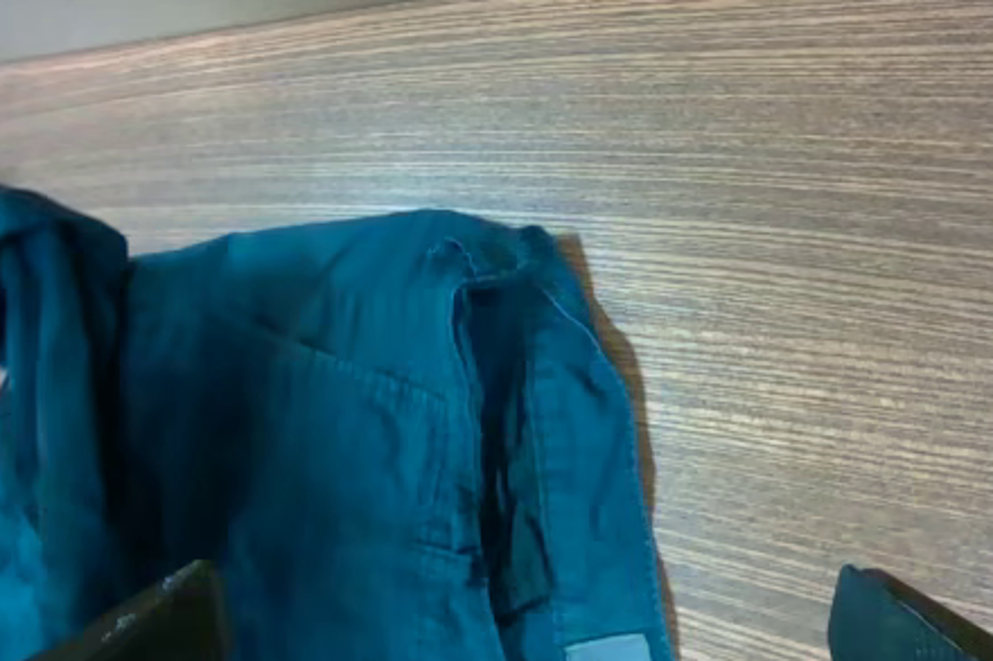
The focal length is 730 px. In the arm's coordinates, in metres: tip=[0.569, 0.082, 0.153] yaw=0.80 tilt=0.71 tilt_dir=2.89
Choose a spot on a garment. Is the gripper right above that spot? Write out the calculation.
Garment: pixel (310, 404)
Going straight down, the gripper lands at: (742, 518)
Gap right in the picture ≈ -0.178 m
Gap up in the picture ≈ 0.041 m
Picture right, in the arm's axes = (cos(yaw), sin(yaw)) = (cos(0.80), sin(0.80)) = (0.697, 0.717)
Picture up, in the arm's axes = (-sin(yaw), cos(yaw)) = (-0.717, 0.697)
Move = gap right · picture right + gap up · picture up = -0.178 · (0.697, 0.717) + 0.041 · (-0.717, 0.697) = (-0.153, -0.099) m
Target = tip + move = (0.569, 0.082) + (-0.153, -0.099) = (0.416, -0.017) m
Distance to move = √((-0.153)² + (-0.099)²) = 0.182 m
Lined up (within 0.02 m)? 0.182 ≥ 0.02, so no
